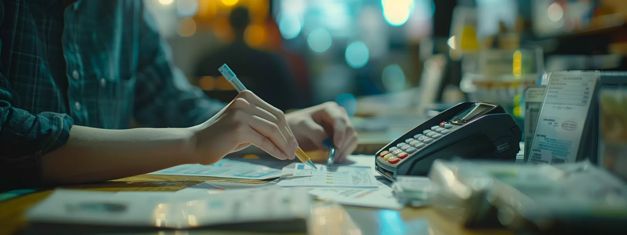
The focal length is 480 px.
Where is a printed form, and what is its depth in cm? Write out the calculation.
Pixel: (224, 170)
Opposite edges: (152, 172), (280, 171)
Size in pixels = sqrt((280 - 152)**2 + (172 - 171)**2) = 128 px
Real size ~ 15.1 cm
Depth = focal length * real size / size in pixels = 480 * 15.1 / 128 = 56.6 cm
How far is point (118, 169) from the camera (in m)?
0.494
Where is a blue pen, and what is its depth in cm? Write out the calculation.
Pixel: (241, 87)
Opposite edges: (220, 66), (316, 169)
Size in pixels = sqrt((316 - 220)**2 + (169 - 66)**2) = 141 px
Real size ~ 16.8 cm
Depth = focal length * real size / size in pixels = 480 * 16.8 / 141 = 57.2 cm
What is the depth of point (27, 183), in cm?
47.7
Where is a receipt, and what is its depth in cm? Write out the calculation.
Pixel: (330, 176)
Opposite edges: (279, 180), (374, 177)
Size in pixels = sqrt((374 - 279)**2 + (180 - 177)**2) = 95 px
Real size ~ 10.2 cm
Depth = focal length * real size / size in pixels = 480 * 10.2 / 95 = 51.5 cm
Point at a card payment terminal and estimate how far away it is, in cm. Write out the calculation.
Pixel: (452, 140)
Opposite edges: (376, 159), (515, 123)
Size in pixels = sqrt((515 - 376)**2 + (159 - 123)**2) = 144 px
Real size ~ 14.7 cm
Depth = focal length * real size / size in pixels = 480 * 14.7 / 144 = 49.0 cm
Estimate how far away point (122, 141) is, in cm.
49.5
